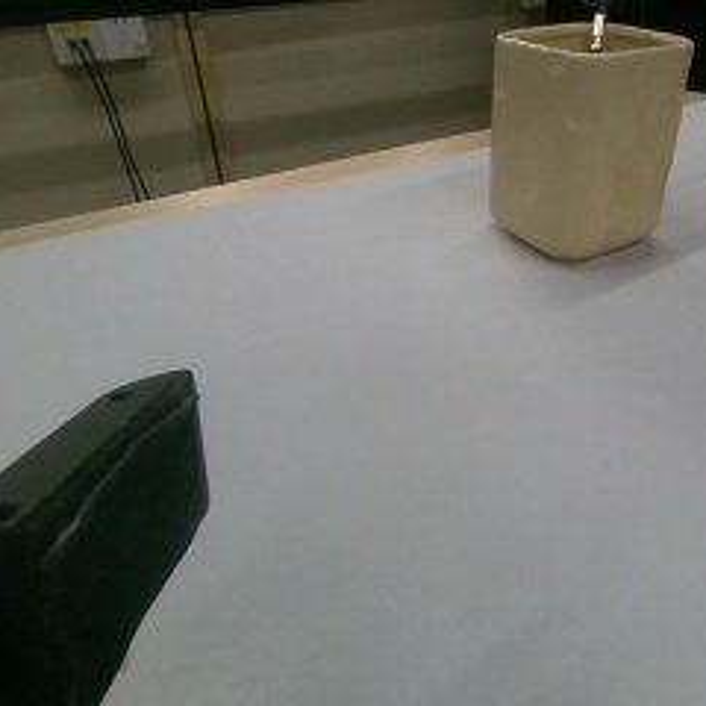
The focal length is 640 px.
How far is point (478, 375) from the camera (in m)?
0.276
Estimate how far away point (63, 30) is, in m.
1.188
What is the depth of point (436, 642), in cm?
17.8
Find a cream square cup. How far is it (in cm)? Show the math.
Location: (586, 107)
Opposite edges: (592, 54), (592, 254)
Apparent size = 254 − 54 = 200 px
Physical size ≈ 10.1 cm
Depth = focal length × physical size / apparent size = 640 × 10.1 / 200 = 32.3 cm
